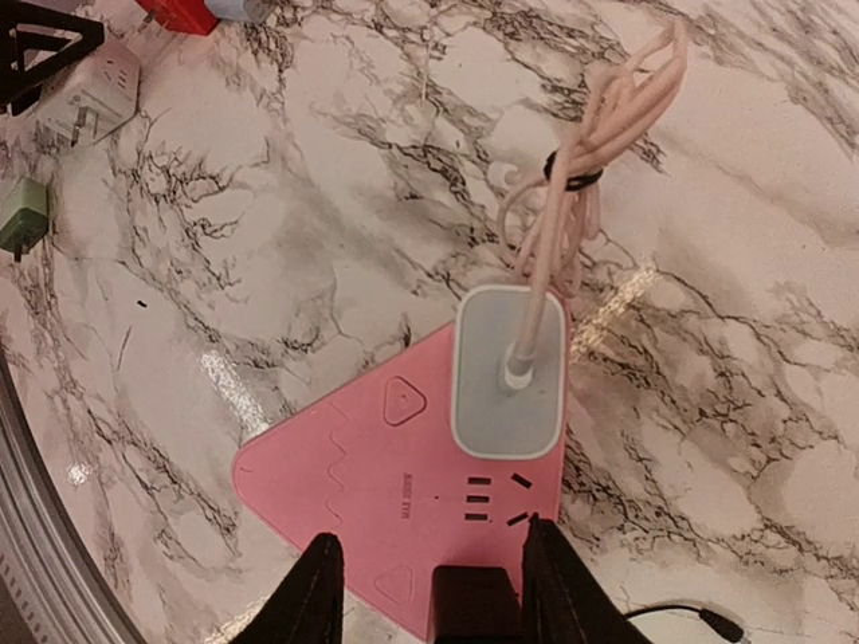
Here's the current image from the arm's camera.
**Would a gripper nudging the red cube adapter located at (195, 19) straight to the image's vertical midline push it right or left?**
right

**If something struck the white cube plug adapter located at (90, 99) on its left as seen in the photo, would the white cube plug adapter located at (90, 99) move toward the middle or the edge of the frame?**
the middle

